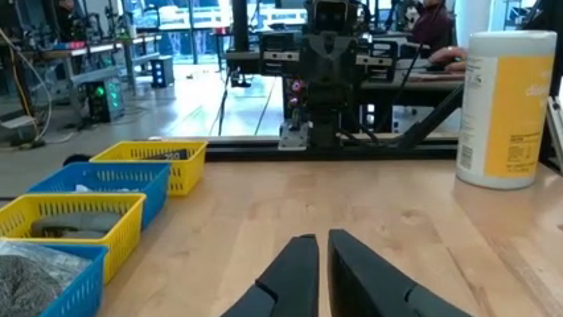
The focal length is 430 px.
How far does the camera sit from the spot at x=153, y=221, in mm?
Approximately 546 mm.
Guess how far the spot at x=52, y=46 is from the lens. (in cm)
Approximately 398.5 cm.
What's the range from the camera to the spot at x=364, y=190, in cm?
Approximately 60.2 cm.
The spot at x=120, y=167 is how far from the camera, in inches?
Approximately 23.0 in.
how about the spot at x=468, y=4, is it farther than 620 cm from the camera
Nope.
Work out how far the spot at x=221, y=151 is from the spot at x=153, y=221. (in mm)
Approximately 232 mm.
